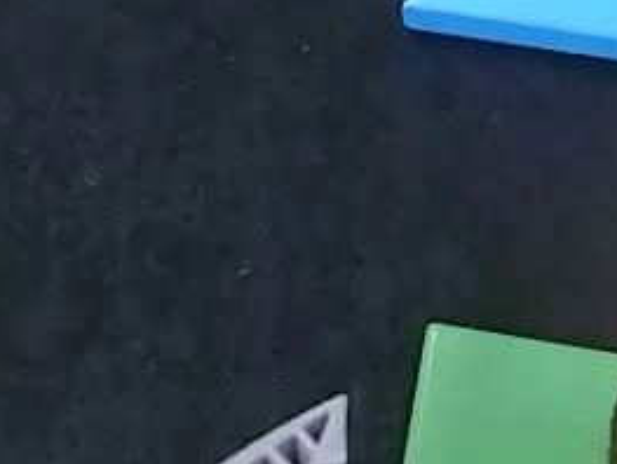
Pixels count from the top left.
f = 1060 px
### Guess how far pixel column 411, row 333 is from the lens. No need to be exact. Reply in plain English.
Relative to the camera, pixel column 411, row 333 sits at a depth of 6 inches.

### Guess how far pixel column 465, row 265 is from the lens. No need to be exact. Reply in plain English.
Relative to the camera, pixel column 465, row 265 sits at a depth of 6 inches.

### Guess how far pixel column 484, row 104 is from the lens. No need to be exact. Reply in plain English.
Relative to the camera, pixel column 484, row 104 sits at a depth of 7 inches.

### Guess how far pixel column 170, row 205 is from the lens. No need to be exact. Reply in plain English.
Relative to the camera, pixel column 170, row 205 sits at a depth of 7 inches.

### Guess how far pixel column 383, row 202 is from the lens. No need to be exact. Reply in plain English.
Relative to the camera, pixel column 383, row 202 sits at a depth of 6 inches.

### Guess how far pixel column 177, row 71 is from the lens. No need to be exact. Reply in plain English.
Relative to the camera, pixel column 177, row 71 sits at a depth of 7 inches.

